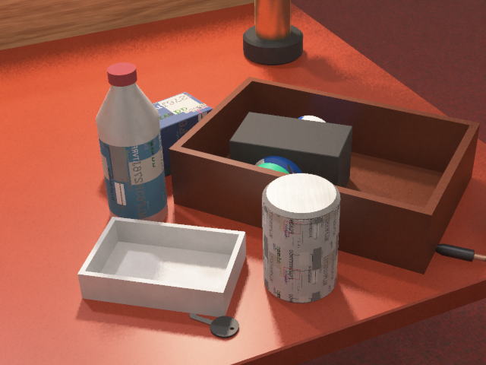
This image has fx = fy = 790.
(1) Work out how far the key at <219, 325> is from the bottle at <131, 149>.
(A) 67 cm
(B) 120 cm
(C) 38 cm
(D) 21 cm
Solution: D
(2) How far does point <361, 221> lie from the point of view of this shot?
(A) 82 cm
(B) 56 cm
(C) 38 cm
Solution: A
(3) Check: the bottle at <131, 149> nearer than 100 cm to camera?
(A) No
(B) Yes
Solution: B
